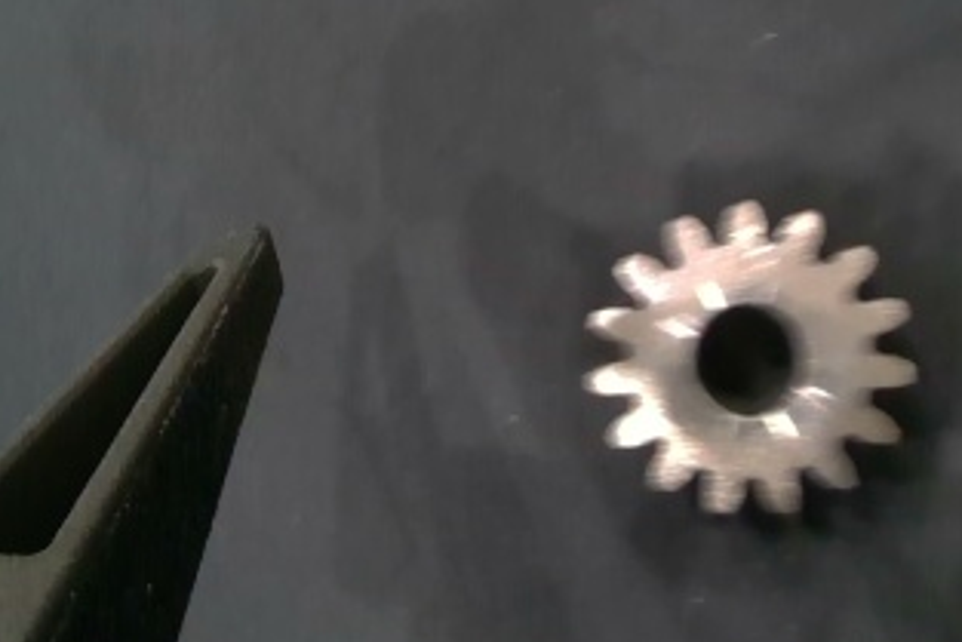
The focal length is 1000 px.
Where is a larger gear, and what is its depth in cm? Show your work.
Pixel: (748, 379)
Edges: (751, 204), (751, 493)
Apparent size = 493 - 204 = 289 px
Real size ≈ 4.5 cm
Depth = focal length × real size / apparent size = 1000 × 4.5 / 289 = 15.6 cm
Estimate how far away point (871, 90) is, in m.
0.16
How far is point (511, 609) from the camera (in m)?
0.17
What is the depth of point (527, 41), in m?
0.16
